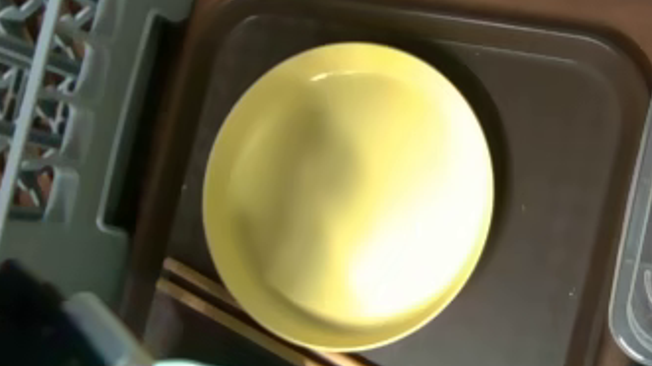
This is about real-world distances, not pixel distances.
The vector from the spot at pixel (300, 201) to the spot at pixel (519, 300) has a length of 15 cm.
The vector from the spot at pixel (643, 156) to the spot at pixel (243, 237) has a length of 25 cm.
The vector from the spot at pixel (304, 282) to the spot at pixel (540, 148) has a length of 17 cm.
From where the picture was taken, the spot at pixel (243, 237) is about 42 cm away.
The picture puts the spot at pixel (304, 282) at a depth of 41 cm.
